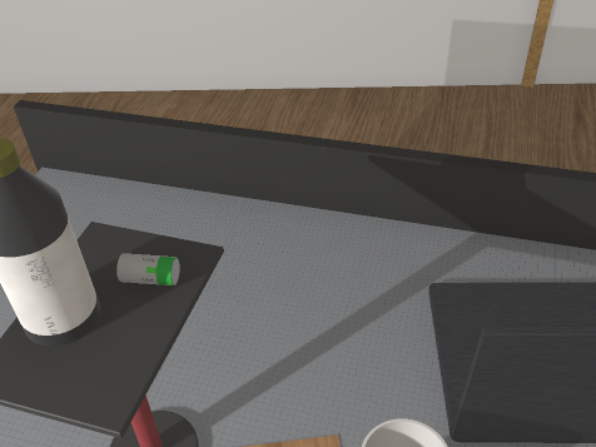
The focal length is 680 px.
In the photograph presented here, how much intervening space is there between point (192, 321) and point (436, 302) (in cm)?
32.4

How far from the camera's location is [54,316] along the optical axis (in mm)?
540

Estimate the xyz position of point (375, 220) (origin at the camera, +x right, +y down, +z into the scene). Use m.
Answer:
(0.117, -0.003, 1.029)

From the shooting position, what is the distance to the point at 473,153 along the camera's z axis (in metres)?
2.64

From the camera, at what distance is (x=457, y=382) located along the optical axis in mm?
795

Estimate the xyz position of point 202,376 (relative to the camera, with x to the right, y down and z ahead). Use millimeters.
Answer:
(-118, 189, 829)

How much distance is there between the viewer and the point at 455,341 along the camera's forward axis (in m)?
0.84

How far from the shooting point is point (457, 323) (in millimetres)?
861

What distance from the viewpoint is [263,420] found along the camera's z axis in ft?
2.56

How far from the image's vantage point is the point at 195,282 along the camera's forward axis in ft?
2.01

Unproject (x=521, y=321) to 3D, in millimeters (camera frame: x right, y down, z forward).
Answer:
(285, 125, 860)

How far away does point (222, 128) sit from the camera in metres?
1.02

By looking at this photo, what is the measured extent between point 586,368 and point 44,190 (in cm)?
49.7

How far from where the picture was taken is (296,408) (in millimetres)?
790
